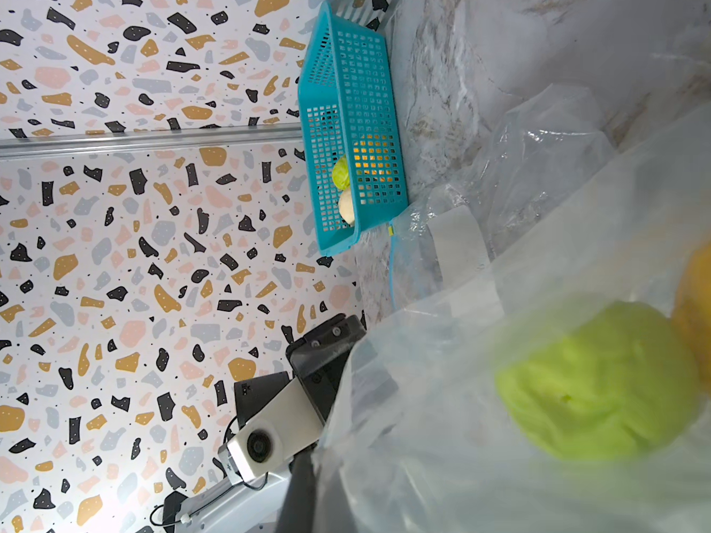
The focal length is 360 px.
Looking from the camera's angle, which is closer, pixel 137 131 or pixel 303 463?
pixel 303 463

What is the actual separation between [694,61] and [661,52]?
0.022 m

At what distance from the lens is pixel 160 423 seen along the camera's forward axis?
2.543 ft

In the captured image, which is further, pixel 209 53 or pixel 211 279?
pixel 211 279

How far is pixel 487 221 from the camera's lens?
43.1cm

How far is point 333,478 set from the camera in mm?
82

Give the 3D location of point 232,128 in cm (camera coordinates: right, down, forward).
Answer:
(-30.7, -31.7, 85.9)

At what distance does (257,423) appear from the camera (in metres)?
0.266

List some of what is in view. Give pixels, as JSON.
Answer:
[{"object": "yellow-green fruit", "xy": [598, 383]}]

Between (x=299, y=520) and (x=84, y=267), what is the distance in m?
0.919

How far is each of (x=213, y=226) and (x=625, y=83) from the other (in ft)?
2.585

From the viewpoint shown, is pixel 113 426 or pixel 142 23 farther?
pixel 113 426

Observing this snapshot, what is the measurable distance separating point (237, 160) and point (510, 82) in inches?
26.88

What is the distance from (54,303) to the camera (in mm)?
730

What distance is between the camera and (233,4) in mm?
536

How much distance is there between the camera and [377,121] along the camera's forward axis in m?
0.566

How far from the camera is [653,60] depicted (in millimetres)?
264

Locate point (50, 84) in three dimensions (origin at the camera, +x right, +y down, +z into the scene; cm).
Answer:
(-55.0, -30.6, 58.9)
